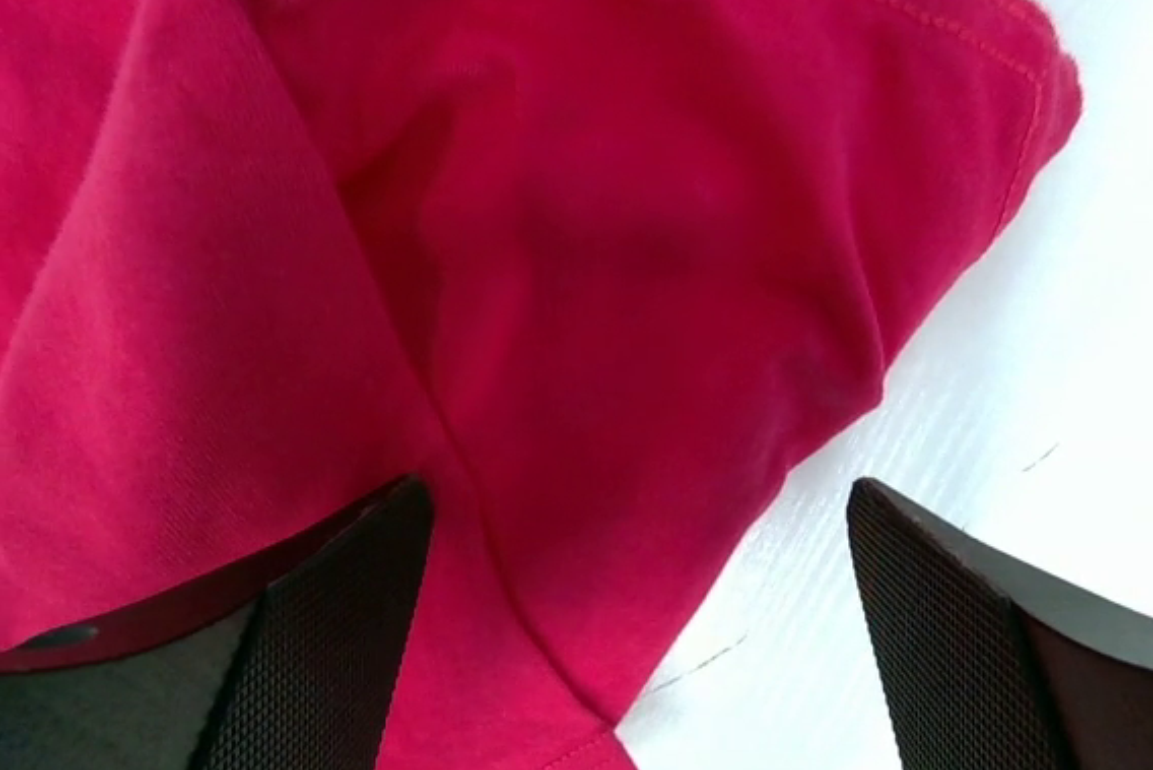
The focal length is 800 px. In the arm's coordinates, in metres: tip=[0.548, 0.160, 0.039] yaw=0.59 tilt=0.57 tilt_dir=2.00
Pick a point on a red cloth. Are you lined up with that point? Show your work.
Red cloth: pixel (557, 210)
Where the gripper would land: (633, 487)
Error right in the image ≈ -0.014 m
Error up in the image ≈ 0.051 m
Image right, in the arm's axes = (cos(yaw), sin(yaw)) = (cos(0.59), sin(0.59)) = (0.831, 0.556)
Image up, in the arm's axes = (-sin(yaw), cos(yaw)) = (-0.556, 0.831)
Move = error right × image right + error up × image up = -0.014 × (0.831, 0.556) + 0.051 × (-0.556, 0.831) = (-0.040, 0.035) m
Goal = tip + move = (0.548, 0.160) + (-0.040, 0.035) = (0.508, 0.195) m
Distance to move = √((-0.040)² + 0.035²) = 0.053 m
Lined up (within 0.02 m)? 0.053 ≥ 0.02, so no
